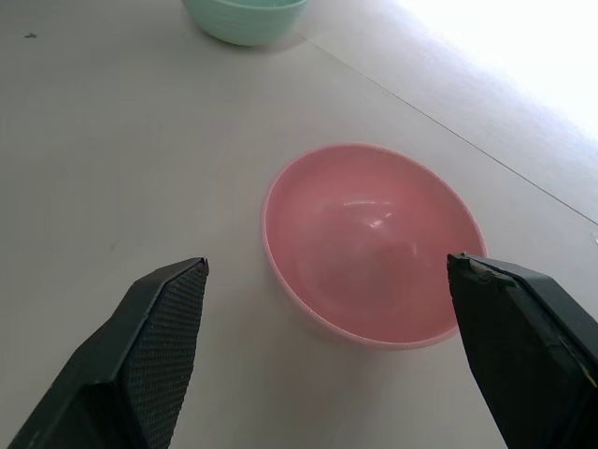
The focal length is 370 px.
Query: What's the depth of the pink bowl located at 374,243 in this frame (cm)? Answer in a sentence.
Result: I'd estimate 25.5 cm.
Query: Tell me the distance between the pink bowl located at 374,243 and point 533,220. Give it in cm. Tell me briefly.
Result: roughly 16.5 cm
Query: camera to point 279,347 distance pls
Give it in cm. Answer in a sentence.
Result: That's 20.9 cm.
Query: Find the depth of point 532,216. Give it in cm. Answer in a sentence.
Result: The depth is 32.0 cm.
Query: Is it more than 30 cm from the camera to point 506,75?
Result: Yes
